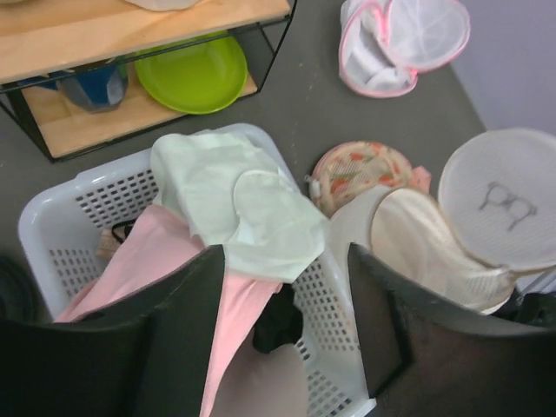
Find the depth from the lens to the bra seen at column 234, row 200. The distance from the camera to the bra seen at column 234, row 200 is 33.8 cm.
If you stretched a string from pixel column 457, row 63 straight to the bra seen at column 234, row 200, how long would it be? distance from pixel column 457, row 63 to the bra seen at column 234, row 200 is roughly 60.3 cm
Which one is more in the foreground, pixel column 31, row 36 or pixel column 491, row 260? Pixel column 31, row 36 and pixel column 491, row 260 differ in depth, and the closer of them is pixel column 31, row 36.
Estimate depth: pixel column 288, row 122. The z-distance from the camera to pixel column 288, row 122 is 53.0 cm.
